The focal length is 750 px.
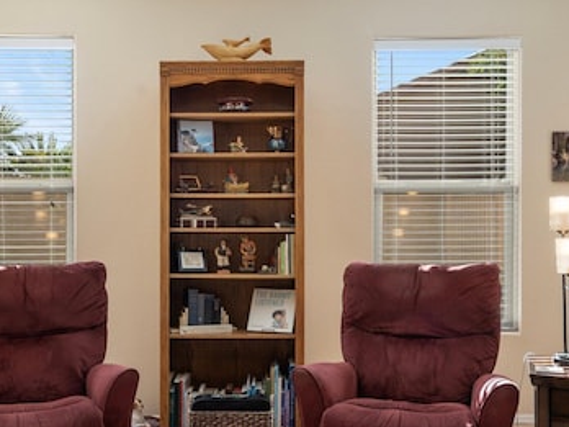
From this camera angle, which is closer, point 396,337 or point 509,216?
point 396,337

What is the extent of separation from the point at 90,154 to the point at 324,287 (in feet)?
5.56

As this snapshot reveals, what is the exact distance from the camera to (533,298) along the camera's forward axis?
480cm

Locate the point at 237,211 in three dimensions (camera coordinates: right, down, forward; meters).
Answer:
(-0.29, -0.01, 4.68)

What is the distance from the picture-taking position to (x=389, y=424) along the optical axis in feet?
9.55

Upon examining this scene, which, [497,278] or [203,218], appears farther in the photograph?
[203,218]

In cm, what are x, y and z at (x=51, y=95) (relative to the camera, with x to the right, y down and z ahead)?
(-149, -75, 471)

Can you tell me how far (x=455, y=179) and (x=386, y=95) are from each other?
689mm

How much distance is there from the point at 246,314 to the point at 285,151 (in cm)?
104

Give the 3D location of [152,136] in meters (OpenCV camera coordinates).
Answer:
(-0.83, -0.49, 4.70)

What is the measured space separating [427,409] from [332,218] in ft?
6.05

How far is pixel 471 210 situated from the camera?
483 centimetres

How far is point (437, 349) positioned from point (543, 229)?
67.6 inches

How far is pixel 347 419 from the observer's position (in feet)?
9.77

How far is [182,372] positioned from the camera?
456 cm

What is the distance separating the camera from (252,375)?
462 cm

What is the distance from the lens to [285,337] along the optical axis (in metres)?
4.36

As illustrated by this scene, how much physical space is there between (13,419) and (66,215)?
2065 millimetres

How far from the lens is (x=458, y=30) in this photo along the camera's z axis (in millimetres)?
4802

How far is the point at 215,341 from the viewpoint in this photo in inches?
182
